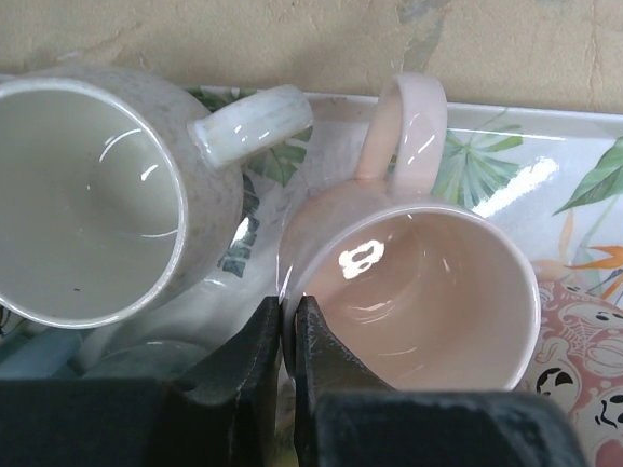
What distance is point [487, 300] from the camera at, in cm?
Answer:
16.2 cm
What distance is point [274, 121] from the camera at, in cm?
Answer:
13.4 cm
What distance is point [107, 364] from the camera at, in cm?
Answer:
19.0 cm
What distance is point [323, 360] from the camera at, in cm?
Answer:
8.8 cm
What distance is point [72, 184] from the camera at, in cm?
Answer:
18.4 cm
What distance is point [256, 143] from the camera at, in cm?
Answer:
13.5 cm
